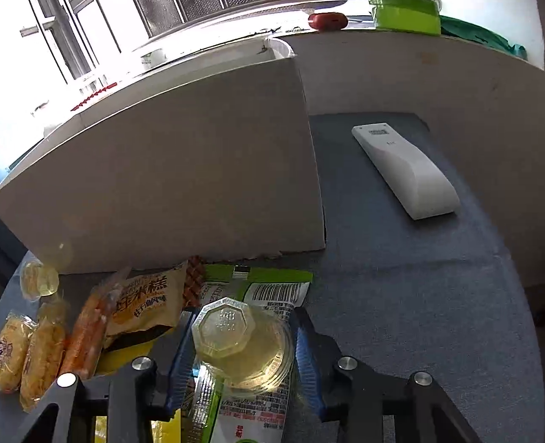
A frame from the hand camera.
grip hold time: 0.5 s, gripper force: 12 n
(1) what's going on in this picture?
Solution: a black two-fingered gripper is reaching over a dark-covered surface with a small clear cup between its fingers, above some snack packets and near a big open box and a white remote-like device.
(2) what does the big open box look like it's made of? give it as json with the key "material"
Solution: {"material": "cardboard"}
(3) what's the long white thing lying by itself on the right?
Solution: looks like a remote control
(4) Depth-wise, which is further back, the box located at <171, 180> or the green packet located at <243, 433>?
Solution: the box
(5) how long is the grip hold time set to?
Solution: the grip hold time is 0.5 s.
